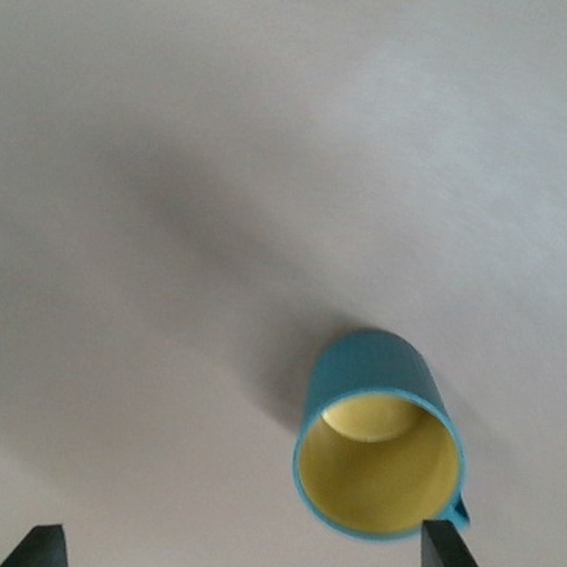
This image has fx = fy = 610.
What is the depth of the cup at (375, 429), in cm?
33.5
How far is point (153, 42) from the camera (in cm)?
33.0
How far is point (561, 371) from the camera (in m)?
0.358
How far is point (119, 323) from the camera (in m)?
0.379
